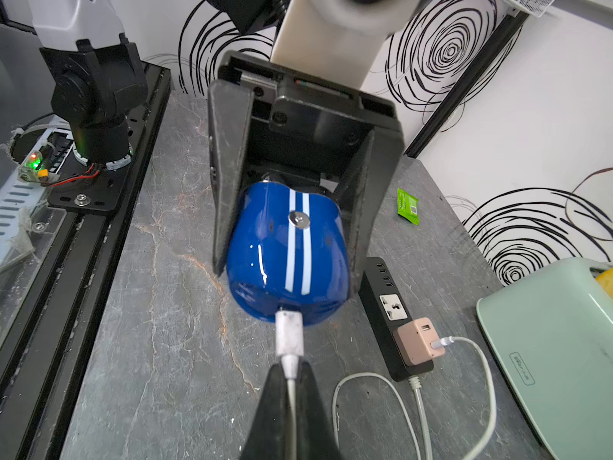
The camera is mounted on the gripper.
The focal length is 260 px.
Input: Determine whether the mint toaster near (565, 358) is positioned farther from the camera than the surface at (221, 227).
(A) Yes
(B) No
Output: (A)
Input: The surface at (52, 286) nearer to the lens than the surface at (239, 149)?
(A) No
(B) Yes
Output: (A)
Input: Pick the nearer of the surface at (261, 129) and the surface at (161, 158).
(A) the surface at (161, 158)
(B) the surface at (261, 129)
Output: (B)
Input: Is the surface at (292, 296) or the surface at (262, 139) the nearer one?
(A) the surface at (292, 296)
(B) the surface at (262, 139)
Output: (A)
